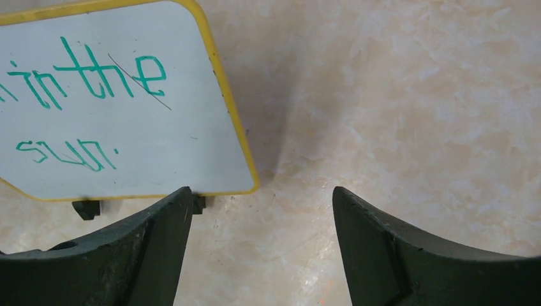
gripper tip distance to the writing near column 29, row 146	26 centimetres
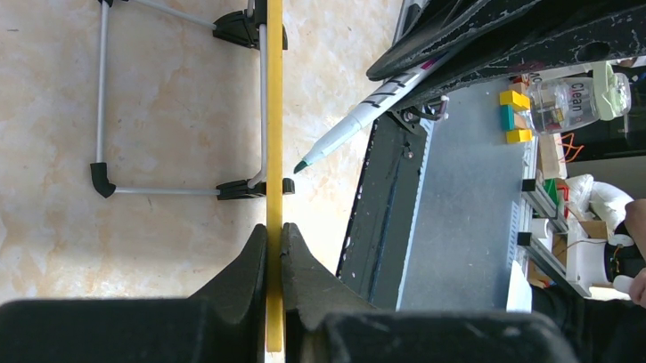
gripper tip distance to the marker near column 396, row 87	8 centimetres
